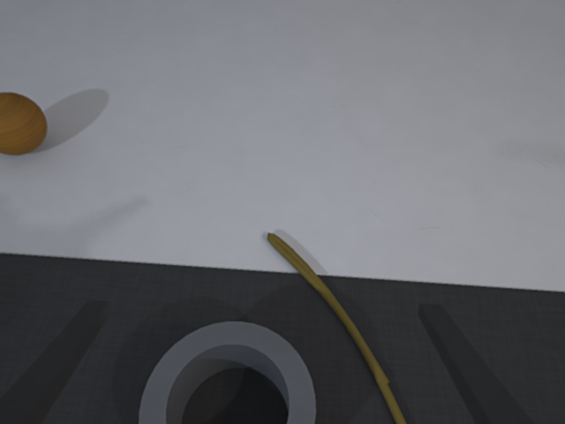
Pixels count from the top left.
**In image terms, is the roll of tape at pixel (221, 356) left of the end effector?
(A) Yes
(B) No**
A

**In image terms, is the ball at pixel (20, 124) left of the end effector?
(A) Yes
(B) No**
A

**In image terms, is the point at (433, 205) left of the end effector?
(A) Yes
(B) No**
B

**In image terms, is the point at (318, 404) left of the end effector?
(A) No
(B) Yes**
A

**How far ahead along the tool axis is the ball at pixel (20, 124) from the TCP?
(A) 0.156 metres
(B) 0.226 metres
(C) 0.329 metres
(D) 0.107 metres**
C

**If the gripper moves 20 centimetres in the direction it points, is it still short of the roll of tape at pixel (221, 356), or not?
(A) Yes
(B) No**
B

